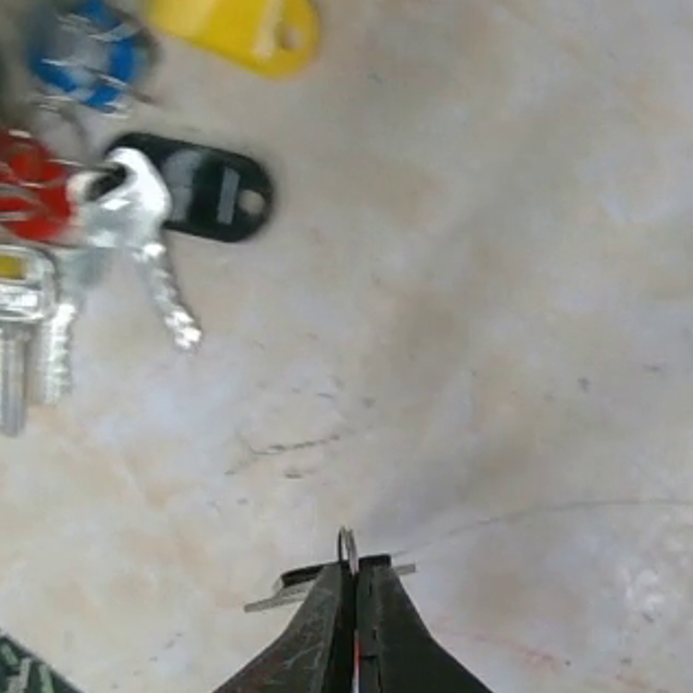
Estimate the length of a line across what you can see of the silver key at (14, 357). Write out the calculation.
Real span ~ 5.0 cm
Opposite edges: (5, 246), (21, 429)
Apparent span = sqrt((21 - 5)**2 + (429 - 246)**2) = 184 px
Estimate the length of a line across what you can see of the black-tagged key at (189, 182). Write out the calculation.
Real span ~ 2.2 cm
Opposite edges: (179, 230), (198, 145)
Apparent span = sqrt((198 - 179)**2 + (230 - 145)**2) = 87 px
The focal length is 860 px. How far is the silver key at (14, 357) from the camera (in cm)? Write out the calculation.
Distance from the camera = focal length * real span / apparent span = 860 * 5.0 / 184 = 23.4 cm
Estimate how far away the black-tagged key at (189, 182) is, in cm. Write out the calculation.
Distance from the camera = focal length * real span / apparent span = 860 * 2.2 / 87 = 21.7 cm
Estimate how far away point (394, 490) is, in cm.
22.3
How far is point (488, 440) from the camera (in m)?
0.217
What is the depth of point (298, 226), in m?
0.216
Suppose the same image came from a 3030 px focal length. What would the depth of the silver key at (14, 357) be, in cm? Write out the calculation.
Distance from the camera = focal length * real span / apparent span = 3030 * 5.0 / 184 = 82.3 cm
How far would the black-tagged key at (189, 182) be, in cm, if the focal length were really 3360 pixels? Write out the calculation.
Distance from the camera = focal length * real span / apparent span = 3360 * 2.2 / 87 = 85.0 cm
